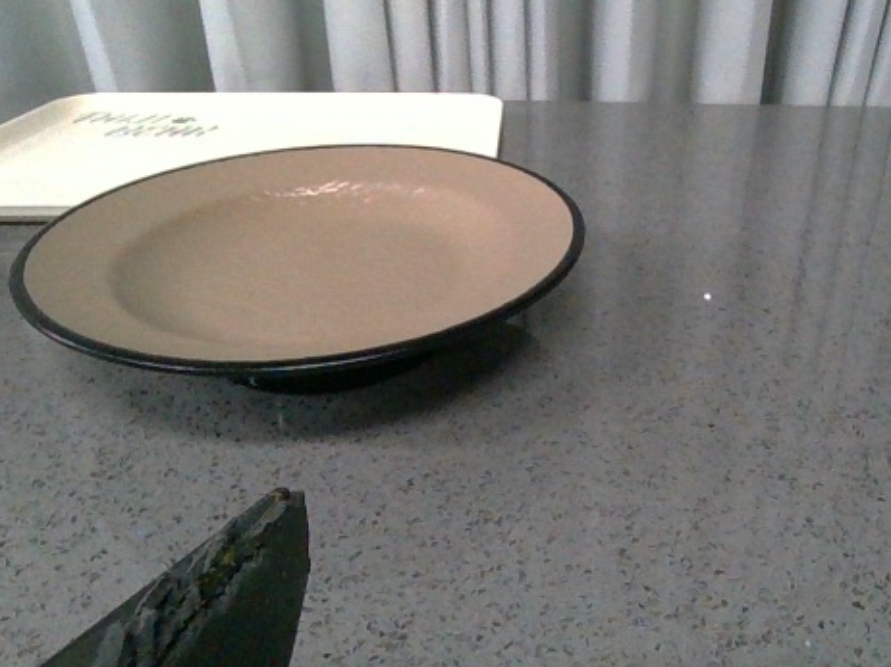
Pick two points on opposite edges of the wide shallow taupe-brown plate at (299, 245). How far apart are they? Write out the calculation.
Actual size ≈ 21.1 cm
Opposite edges: (12, 293), (583, 246)
Size in the image = √((583 - 12)² + (293 - 246)²) = 573 px
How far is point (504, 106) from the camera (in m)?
0.675
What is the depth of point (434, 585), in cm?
21.9
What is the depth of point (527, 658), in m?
0.198
